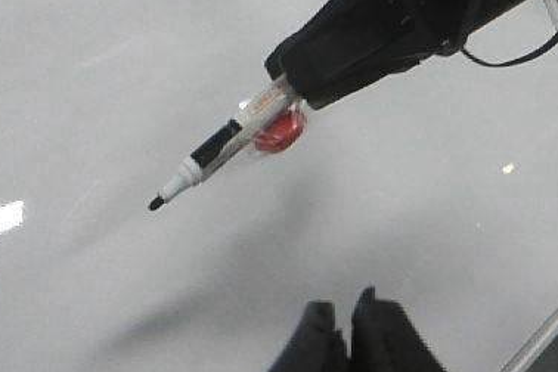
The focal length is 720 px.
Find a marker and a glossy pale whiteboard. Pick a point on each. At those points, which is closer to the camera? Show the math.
Marker: at (256, 114), depth ≈ 34.8 cm
Glossy pale whiteboard: at (81, 18), depth ≈ 41.9 cm
Comparison: 34.8 < 41.9
Closer to the camera: marker
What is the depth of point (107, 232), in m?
0.406
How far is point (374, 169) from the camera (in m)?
0.537
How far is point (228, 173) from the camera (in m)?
0.462
